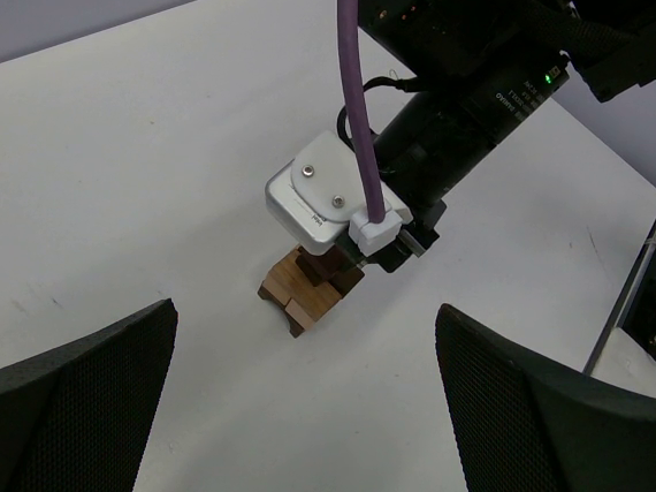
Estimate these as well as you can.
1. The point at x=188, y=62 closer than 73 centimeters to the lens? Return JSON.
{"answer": true}
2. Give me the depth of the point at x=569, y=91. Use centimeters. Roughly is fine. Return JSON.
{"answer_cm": 81}
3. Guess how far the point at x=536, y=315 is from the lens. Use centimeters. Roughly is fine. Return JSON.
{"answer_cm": 55}
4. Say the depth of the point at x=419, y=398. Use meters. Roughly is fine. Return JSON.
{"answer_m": 0.45}
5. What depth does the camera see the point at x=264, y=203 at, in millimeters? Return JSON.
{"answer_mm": 502}
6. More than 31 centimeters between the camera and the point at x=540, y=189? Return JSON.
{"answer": true}
